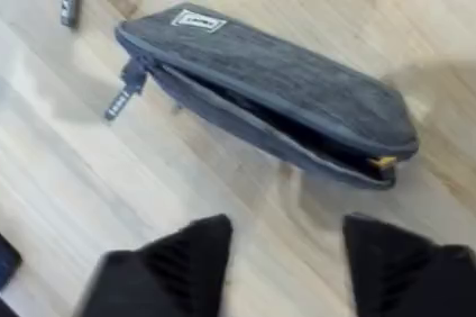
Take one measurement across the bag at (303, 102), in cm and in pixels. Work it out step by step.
Actual size ≈ 19.6 cm
Edge pixels: (132, 57), (415, 132)
Apparent size = √((415 − 132)² + (132 − 57)²) = 293 px
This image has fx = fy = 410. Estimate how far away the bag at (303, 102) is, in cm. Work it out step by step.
Depth = focal length × actual size ÷ apparent size = 410 × 19.6 ÷ 293 = 27.4 cm
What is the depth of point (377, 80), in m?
0.325
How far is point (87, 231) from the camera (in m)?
0.435
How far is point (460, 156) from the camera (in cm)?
32.4
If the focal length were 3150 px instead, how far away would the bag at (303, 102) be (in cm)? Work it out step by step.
Depth = focal length × actual size ÷ apparent size = 3150 × 19.6 ÷ 293 = 210.7 cm
